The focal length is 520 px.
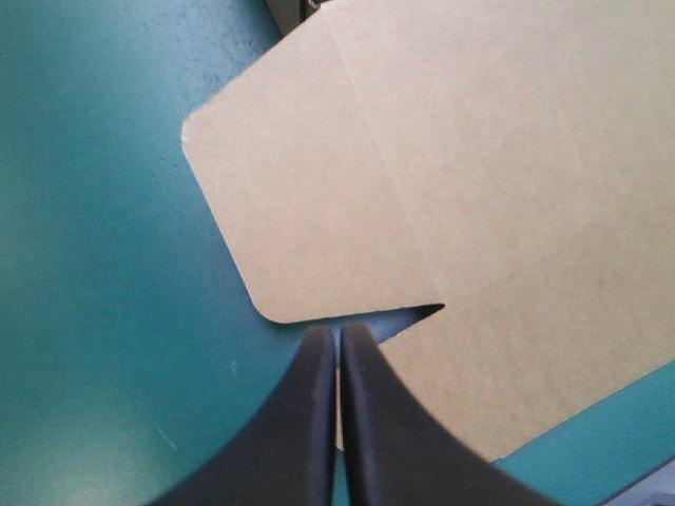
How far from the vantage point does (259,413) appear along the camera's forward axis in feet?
0.27

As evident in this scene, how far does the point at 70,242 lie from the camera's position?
13.62 inches

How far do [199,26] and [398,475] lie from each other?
0.39m

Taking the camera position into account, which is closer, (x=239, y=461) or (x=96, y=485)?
(x=239, y=461)

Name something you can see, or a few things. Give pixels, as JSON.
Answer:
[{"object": "box", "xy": [497, 137]}, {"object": "notch", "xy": [422, 313]}]

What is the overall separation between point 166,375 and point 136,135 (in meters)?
0.17

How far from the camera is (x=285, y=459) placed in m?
0.07

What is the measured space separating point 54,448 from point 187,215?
160 mm

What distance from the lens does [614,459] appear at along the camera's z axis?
324 mm

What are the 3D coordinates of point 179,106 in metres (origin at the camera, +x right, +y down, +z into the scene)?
(-0.110, -0.086, 0.375)

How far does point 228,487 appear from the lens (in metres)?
0.06

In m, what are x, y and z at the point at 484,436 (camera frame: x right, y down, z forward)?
(0.089, 0.124, 0.310)

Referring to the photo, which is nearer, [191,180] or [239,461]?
[239,461]

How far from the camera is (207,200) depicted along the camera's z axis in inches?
13.58

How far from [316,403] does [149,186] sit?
1.006ft

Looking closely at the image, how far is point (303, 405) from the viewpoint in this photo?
0.08 meters

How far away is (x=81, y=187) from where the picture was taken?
0.36 meters

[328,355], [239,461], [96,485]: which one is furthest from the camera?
[96,485]
